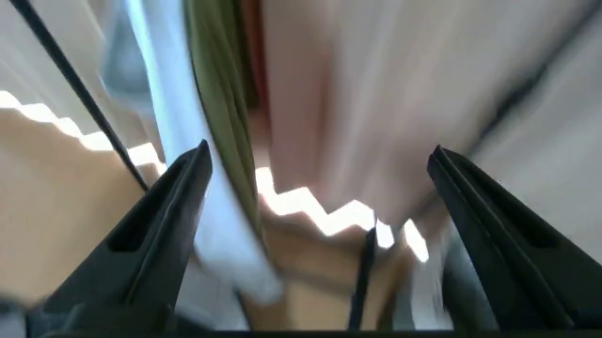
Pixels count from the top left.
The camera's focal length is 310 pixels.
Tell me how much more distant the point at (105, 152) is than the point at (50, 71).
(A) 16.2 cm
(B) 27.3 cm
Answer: B
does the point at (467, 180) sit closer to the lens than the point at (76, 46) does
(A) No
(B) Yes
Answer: B
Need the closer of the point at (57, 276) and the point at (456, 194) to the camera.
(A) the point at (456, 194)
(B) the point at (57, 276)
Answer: A
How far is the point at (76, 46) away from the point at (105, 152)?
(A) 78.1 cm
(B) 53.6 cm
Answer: B
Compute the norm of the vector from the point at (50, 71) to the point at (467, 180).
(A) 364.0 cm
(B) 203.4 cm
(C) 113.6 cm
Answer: C
